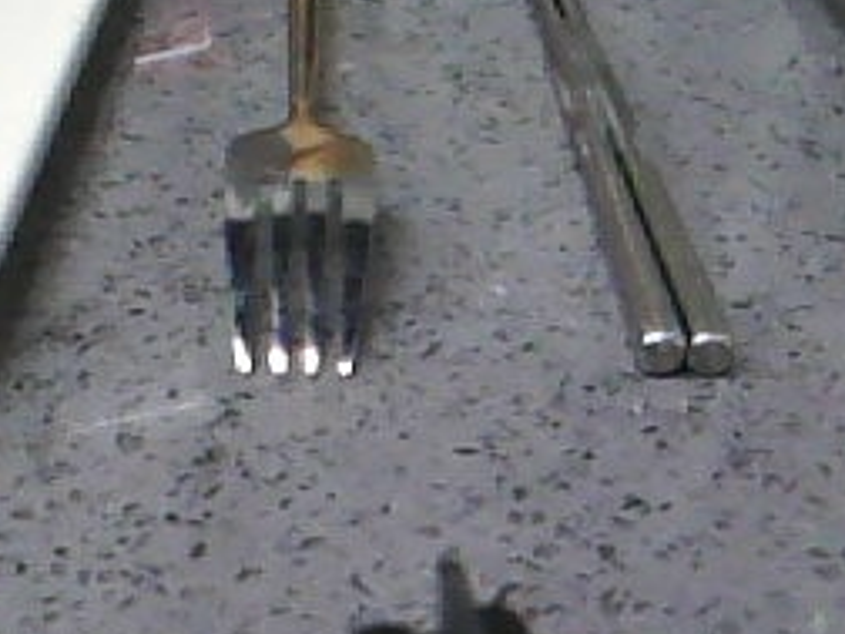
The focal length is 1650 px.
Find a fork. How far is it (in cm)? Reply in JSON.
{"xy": [296, 179], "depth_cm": 25.6}
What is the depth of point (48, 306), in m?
0.25
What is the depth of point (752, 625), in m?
0.20
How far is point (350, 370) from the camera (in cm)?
23.7
